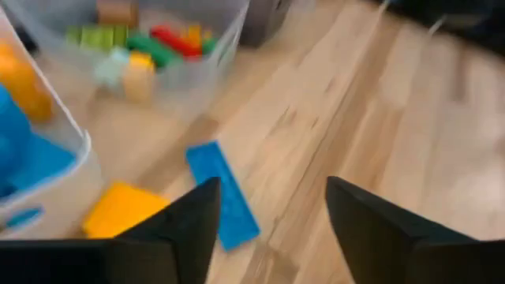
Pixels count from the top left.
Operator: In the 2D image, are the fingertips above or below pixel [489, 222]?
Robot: Above.
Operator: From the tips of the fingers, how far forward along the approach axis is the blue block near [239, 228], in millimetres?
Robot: Around 79 mm.
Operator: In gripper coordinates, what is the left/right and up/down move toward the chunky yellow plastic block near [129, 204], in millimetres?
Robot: Left 101 mm and down 49 mm.
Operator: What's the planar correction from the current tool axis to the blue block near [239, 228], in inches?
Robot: Left 0.9 in and down 3.2 in.
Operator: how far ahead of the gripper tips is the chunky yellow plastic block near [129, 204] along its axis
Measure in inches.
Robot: Around 2.4 in.
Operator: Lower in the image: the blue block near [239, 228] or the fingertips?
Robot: The blue block near [239, 228].
